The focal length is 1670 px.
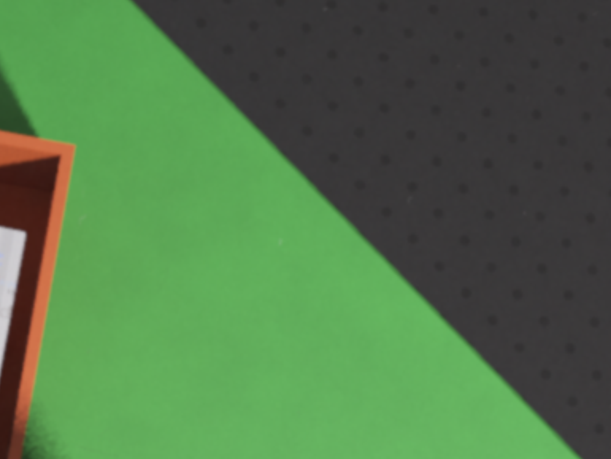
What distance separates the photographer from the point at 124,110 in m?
0.746

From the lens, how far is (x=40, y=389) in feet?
2.348

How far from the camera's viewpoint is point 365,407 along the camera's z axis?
742 mm

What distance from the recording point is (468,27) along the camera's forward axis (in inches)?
69.11
